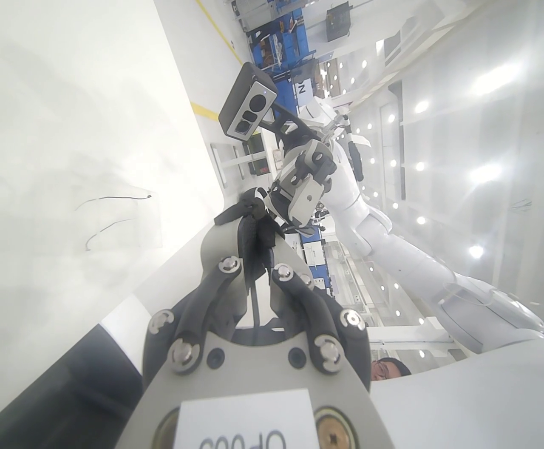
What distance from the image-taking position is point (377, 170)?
18.913 ft

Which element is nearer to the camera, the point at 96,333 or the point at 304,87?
the point at 96,333

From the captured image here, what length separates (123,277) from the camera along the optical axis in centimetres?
27.7

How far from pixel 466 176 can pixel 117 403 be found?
18.626ft

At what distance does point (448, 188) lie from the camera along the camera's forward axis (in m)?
4.104

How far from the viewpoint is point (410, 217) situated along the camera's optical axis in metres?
5.083

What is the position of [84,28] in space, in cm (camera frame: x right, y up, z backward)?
(-27.0, 29.6, -28.9)

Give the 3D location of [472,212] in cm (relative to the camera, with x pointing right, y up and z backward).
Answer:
(419.9, 21.2, -377.0)

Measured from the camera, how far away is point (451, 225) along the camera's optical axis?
420.5 centimetres

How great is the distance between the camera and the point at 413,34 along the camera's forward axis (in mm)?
3923

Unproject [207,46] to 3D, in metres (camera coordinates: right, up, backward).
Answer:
(-0.717, 2.315, -2.495)

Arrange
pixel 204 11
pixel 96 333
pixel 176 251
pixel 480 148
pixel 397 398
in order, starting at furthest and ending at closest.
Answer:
pixel 480 148, pixel 204 11, pixel 96 333, pixel 176 251, pixel 397 398

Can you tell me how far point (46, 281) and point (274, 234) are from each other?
25.3cm

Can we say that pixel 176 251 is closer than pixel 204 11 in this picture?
Yes

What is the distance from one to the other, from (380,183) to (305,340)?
679.2 cm

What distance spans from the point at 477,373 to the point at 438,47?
6192mm

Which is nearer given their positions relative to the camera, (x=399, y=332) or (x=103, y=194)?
(x=103, y=194)

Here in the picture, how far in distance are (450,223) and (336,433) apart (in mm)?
5894

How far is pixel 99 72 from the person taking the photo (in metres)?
0.301

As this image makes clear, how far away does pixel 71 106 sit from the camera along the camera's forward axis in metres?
0.254

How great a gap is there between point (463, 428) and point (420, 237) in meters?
6.121

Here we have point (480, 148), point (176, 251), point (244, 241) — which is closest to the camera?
point (244, 241)

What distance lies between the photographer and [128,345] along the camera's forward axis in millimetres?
558
